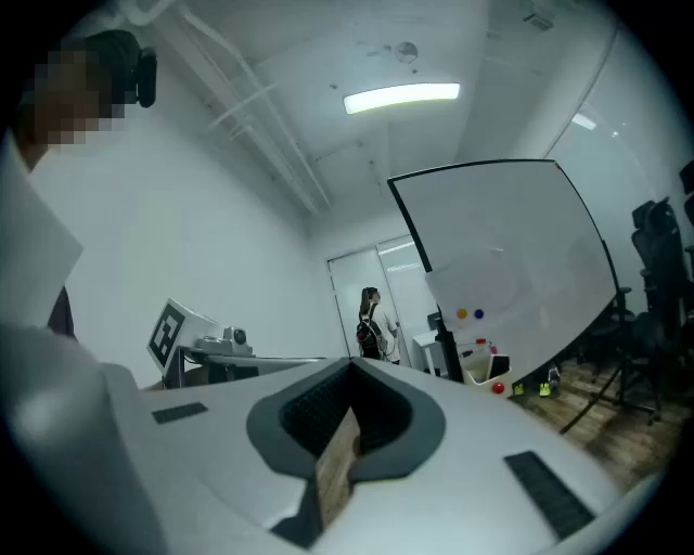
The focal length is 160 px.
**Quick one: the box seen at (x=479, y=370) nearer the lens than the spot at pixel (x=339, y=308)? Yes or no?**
yes

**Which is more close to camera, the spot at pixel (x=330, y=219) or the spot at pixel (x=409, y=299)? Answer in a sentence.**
Of the spot at pixel (x=330, y=219) and the spot at pixel (x=409, y=299), the one in front from the camera's view is the spot at pixel (x=409, y=299).

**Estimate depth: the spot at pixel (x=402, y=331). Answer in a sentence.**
From the look of it, the spot at pixel (x=402, y=331) is 2.5 metres from the camera.

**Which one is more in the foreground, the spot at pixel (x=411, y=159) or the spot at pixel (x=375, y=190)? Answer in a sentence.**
For the spot at pixel (x=411, y=159) versus the spot at pixel (x=375, y=190), closer to the camera is the spot at pixel (x=411, y=159).

